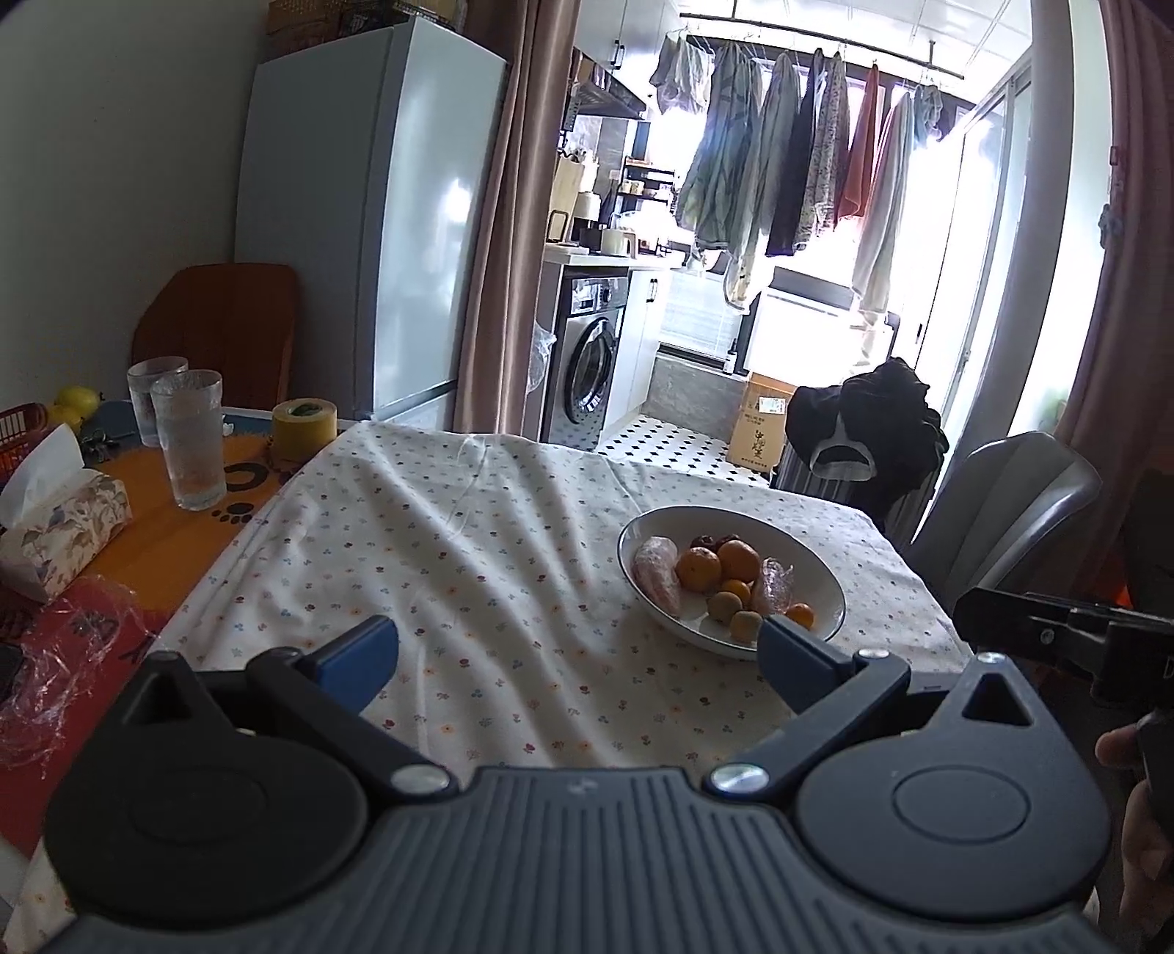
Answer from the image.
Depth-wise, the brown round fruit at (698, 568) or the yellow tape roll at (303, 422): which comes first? The brown round fruit is closer.
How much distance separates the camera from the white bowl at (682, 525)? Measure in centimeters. Roughly 51.6 centimeters.
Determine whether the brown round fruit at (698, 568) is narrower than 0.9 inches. no
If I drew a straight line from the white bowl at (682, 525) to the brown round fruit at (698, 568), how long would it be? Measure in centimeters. roughly 7.2 centimeters
